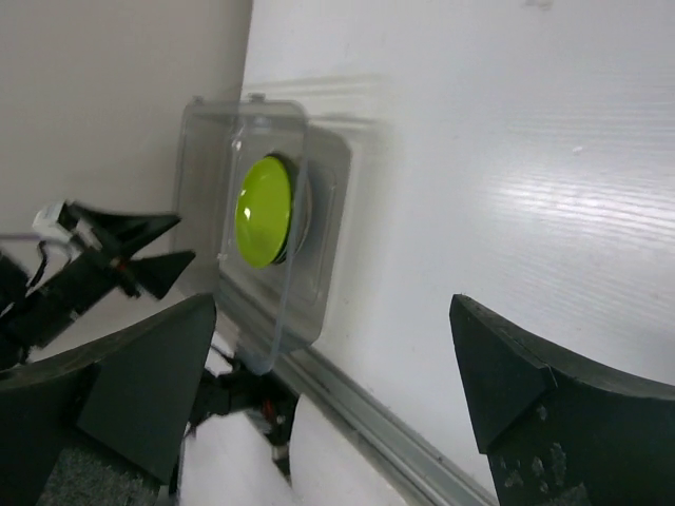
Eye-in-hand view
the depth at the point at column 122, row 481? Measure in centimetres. roughly 8.9 centimetres
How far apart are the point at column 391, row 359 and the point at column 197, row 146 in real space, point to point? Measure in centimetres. roughly 52.5 centimetres
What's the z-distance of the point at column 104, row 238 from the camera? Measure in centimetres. roughly 47.5 centimetres
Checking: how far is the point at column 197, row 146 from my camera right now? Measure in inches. roughly 28.7 inches
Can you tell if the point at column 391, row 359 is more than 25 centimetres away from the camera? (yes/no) yes
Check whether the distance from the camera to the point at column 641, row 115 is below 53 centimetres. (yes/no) yes
